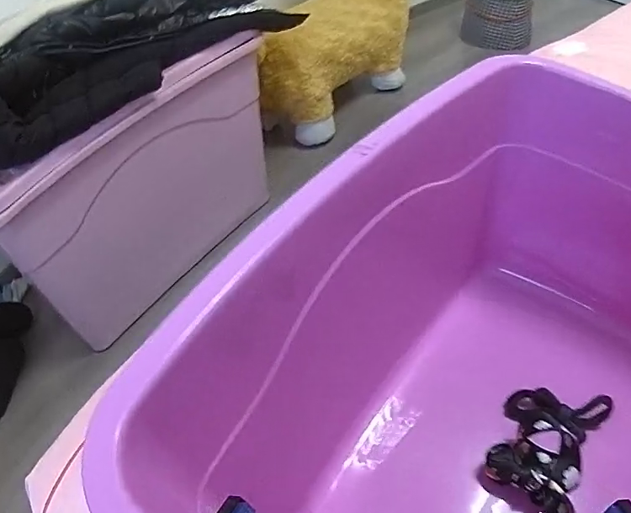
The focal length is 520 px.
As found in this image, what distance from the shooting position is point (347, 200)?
9.13 inches

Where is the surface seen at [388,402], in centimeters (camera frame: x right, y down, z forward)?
(4.9, 10.0, 34.3)

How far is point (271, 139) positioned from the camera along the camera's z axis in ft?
4.92

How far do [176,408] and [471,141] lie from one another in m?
0.24

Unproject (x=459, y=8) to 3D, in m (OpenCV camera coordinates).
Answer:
(0.605, -1.215, 2.206)

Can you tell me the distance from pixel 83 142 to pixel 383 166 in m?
0.72

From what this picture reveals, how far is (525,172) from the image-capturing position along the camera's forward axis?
352mm

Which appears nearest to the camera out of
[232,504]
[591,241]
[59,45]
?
[232,504]

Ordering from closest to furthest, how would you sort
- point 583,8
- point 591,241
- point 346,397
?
point 346,397 → point 591,241 → point 583,8

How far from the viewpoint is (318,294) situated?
0.785 ft

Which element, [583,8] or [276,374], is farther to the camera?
[583,8]

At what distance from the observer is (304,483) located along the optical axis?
288mm

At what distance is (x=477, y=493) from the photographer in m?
0.29

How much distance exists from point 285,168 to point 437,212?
1.11 m

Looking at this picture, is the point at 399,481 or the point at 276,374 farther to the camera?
the point at 399,481

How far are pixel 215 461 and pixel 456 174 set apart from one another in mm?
221

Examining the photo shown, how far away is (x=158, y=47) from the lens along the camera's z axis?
87.9 centimetres

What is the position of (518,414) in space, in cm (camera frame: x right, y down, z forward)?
(13.8, 10.7, 32.1)

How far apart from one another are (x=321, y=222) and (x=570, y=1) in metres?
2.84

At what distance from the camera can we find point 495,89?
30.5 centimetres

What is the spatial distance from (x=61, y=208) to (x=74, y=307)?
222 mm

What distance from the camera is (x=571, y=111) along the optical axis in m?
0.31

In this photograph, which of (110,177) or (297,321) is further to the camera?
(110,177)
